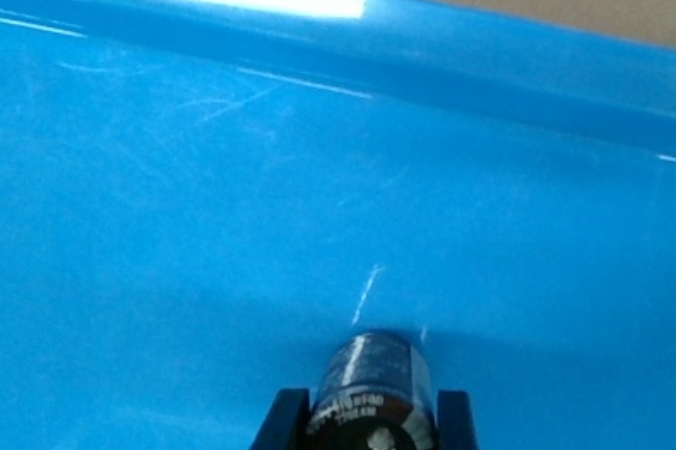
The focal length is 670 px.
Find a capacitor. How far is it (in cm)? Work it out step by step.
Location: (367, 428)
Edges: (307, 428), (435, 428)
Size in pixels = 435 - 307 = 128 px
Physical size ≈ 2.8 cm
Depth = focal length × physical size / size in pixels = 670 × 2.8 / 128 = 14.7 cm
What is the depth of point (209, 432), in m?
0.20
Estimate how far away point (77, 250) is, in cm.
18.6
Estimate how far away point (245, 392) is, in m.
0.19
